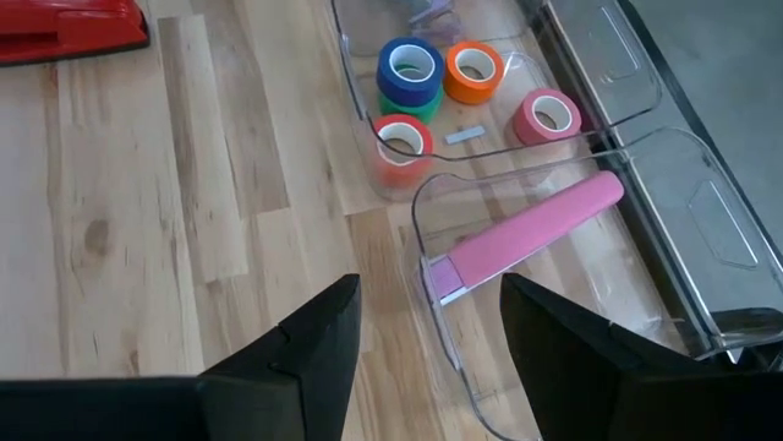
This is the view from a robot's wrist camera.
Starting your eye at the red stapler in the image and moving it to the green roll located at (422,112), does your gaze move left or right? right
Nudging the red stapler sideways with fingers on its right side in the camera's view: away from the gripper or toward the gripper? away from the gripper
